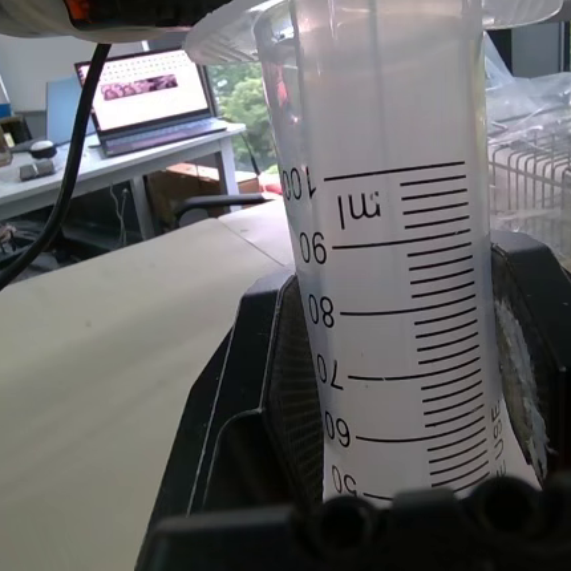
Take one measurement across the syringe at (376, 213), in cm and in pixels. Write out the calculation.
Actual span ≈ 3.1 cm
Endpoints: (290, 223), (487, 202)
Span in pixels = √((487 - 290)² + (223 - 202)²) = 198 px
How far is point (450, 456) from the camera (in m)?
0.083
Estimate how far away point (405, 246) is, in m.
0.076
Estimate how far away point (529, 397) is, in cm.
7.1
